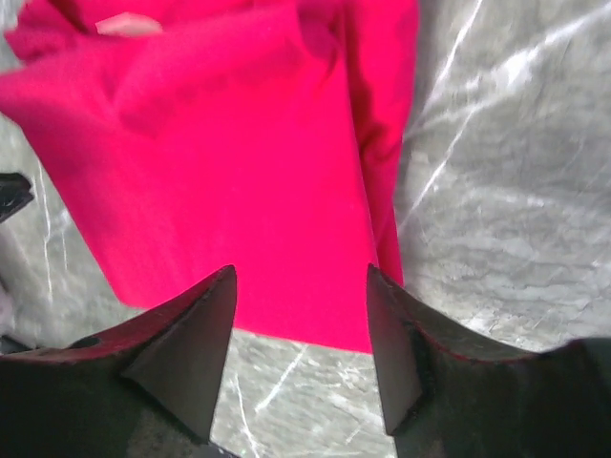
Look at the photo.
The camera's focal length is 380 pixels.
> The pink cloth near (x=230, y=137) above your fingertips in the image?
Yes.
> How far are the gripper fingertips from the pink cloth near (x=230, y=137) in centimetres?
Approx. 8.7 centimetres.
